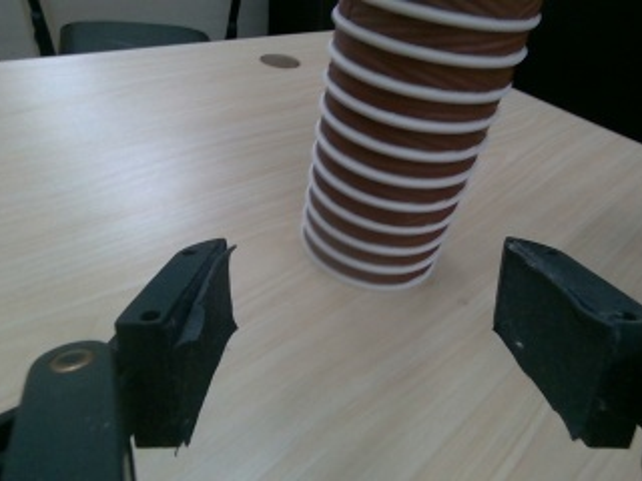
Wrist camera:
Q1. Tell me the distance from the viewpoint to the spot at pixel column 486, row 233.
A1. Approximately 0.311 m

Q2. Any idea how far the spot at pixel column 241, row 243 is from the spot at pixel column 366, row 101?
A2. Approximately 0.119 m

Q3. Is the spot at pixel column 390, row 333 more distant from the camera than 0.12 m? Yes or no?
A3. Yes

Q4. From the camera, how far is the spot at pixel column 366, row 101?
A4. Approximately 0.187 m

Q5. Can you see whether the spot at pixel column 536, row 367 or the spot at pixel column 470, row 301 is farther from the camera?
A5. The spot at pixel column 470, row 301

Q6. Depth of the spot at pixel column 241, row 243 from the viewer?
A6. Approximately 0.263 m

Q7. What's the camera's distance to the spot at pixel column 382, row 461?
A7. Approximately 0.176 m

